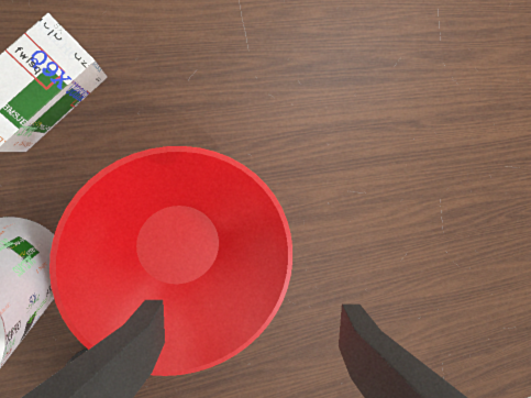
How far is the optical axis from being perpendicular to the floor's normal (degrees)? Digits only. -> 71
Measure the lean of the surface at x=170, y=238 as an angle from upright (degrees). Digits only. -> 90
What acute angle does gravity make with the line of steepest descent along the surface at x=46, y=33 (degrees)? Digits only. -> 90
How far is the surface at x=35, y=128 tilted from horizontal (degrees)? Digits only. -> 90
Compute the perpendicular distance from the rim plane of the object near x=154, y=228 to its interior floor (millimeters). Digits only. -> 50
